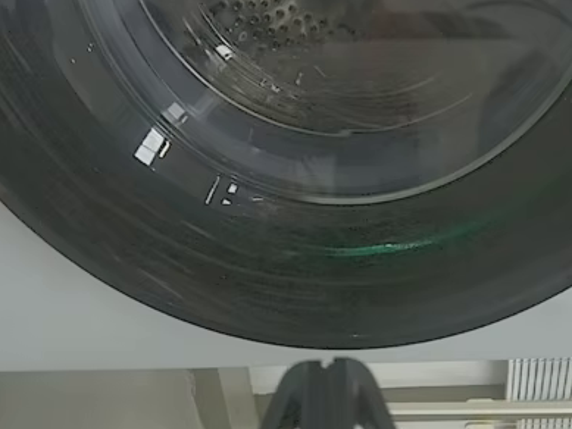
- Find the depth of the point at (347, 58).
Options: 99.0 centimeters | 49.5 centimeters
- 49.5 centimeters
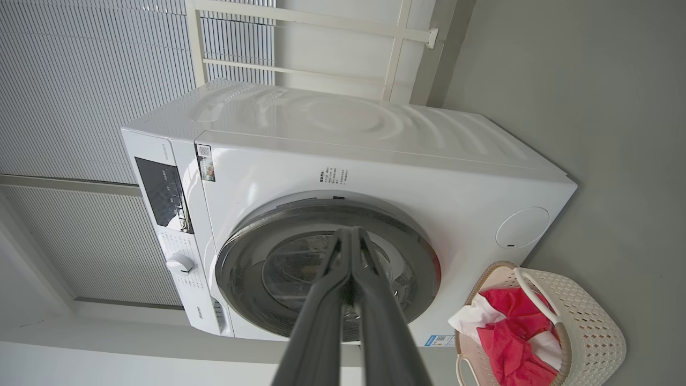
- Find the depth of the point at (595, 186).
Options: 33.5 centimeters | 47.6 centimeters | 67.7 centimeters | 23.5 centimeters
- 47.6 centimeters
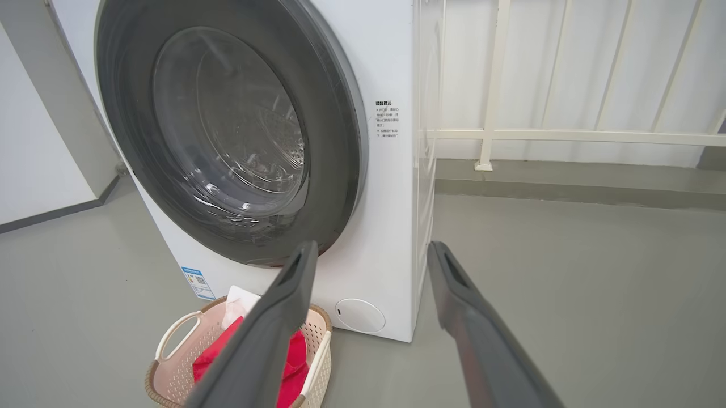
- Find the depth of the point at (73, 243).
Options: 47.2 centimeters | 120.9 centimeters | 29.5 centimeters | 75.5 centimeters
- 120.9 centimeters
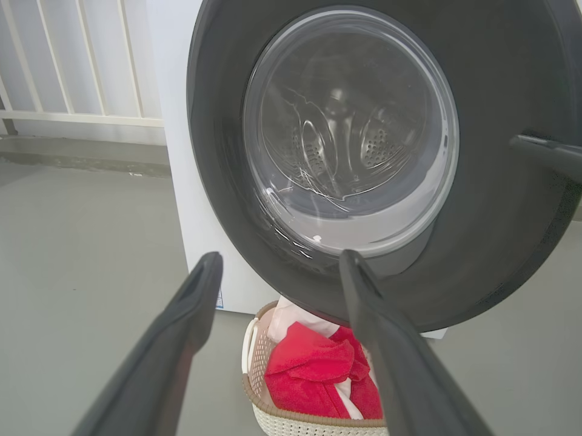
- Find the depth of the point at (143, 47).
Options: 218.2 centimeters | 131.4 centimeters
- 131.4 centimeters
